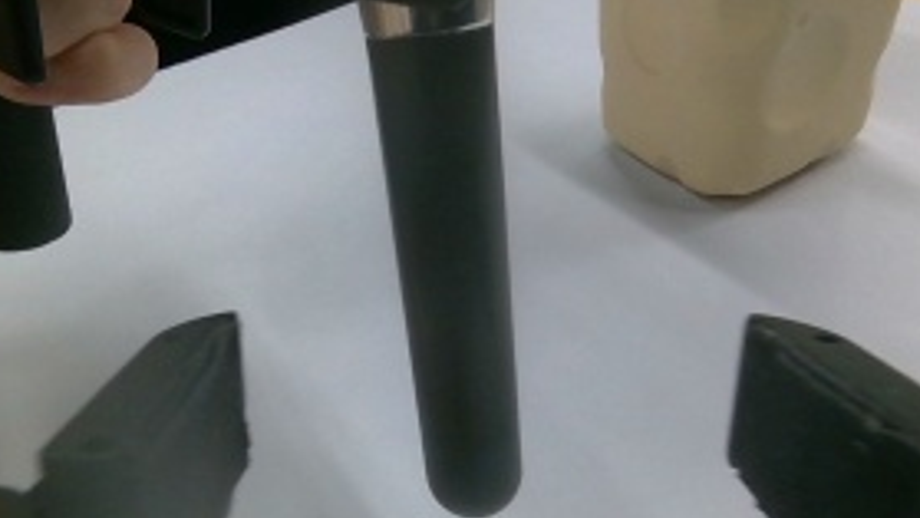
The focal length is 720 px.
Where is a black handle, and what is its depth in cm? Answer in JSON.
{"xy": [433, 70], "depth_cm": 8.6}
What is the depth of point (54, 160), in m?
0.163
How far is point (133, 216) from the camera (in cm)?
34.4
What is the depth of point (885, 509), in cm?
7.0
